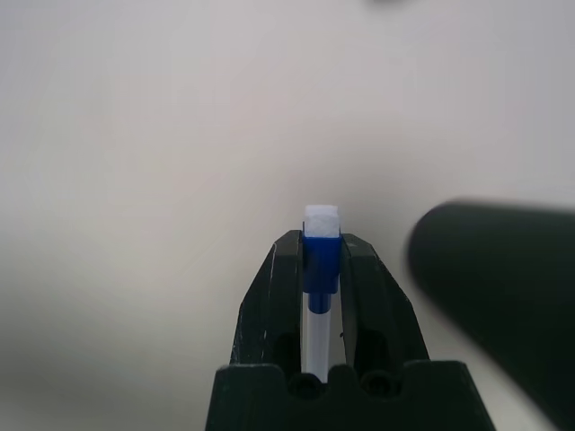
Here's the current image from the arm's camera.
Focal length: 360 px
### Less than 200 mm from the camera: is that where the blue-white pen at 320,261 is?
yes

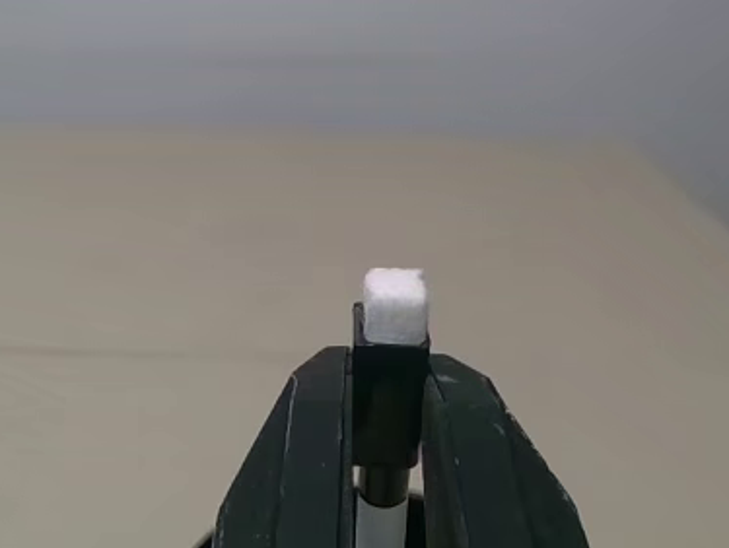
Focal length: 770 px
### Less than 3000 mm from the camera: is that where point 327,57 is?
yes

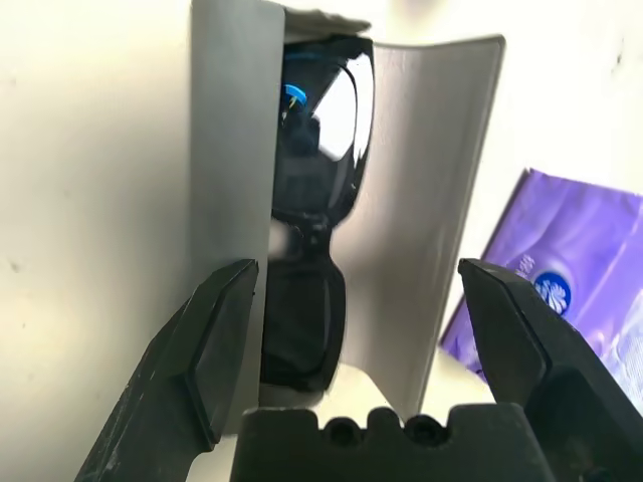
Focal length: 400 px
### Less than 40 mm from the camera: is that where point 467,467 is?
no

